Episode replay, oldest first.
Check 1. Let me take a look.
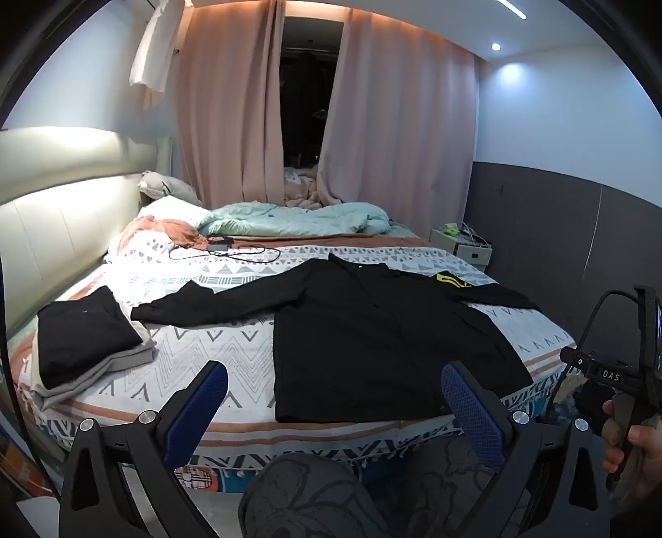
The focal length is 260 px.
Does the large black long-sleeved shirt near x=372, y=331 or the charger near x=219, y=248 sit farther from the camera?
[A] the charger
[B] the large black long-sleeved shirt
[A]
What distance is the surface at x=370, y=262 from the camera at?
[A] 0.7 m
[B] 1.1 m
[B]
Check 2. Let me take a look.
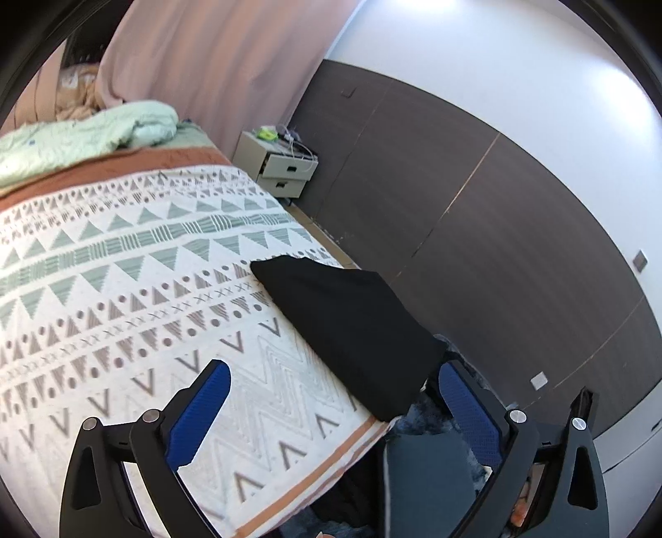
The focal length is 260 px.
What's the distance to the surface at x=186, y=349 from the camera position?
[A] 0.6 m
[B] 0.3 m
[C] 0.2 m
[B]
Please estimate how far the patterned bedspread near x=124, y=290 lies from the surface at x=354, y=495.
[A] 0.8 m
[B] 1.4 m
[A]
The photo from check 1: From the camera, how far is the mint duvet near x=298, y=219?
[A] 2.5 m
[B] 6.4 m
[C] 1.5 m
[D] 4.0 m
[C]
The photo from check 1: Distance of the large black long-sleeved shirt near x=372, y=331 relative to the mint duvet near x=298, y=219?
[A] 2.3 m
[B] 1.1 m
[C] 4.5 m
[B]
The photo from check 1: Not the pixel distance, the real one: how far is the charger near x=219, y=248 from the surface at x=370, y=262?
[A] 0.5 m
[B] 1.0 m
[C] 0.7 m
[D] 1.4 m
[C]
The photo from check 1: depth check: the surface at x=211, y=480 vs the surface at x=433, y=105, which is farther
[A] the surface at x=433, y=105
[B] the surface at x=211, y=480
[A]
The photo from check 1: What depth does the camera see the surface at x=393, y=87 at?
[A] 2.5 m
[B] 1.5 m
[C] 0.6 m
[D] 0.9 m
[B]
